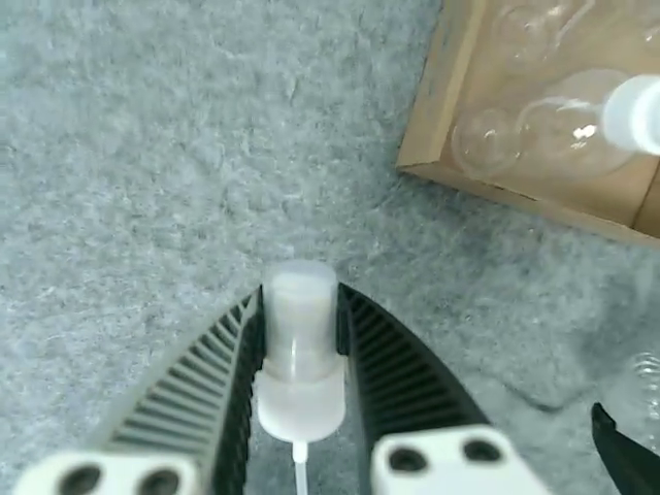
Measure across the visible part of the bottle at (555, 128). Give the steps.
True size ≈ 4.9 cm
Opposite edges: (555, 81), (555, 177)
Size in pixels = 177 − 81 = 96 px
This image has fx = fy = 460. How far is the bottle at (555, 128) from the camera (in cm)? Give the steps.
Distance from the camera = focal length × true size / size in pixels = 460 × 4.9 / 96 = 23.5 cm
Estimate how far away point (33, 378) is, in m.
0.252
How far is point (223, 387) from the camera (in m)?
0.093
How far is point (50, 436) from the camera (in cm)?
25.8
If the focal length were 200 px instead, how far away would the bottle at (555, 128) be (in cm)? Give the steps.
Distance from the camera = focal length × true size / size in pixels = 200 × 4.9 / 96 = 10.2 cm
